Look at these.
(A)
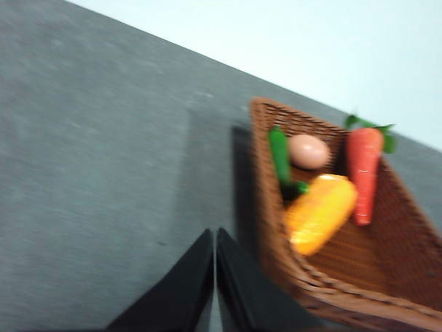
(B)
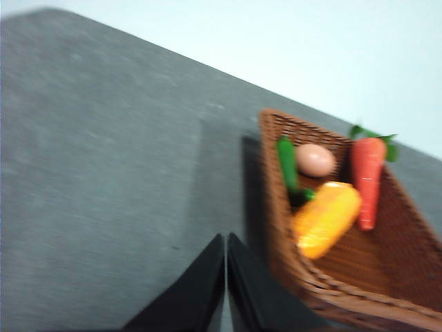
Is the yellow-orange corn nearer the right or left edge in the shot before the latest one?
right
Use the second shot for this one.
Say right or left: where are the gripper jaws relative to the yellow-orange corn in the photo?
left
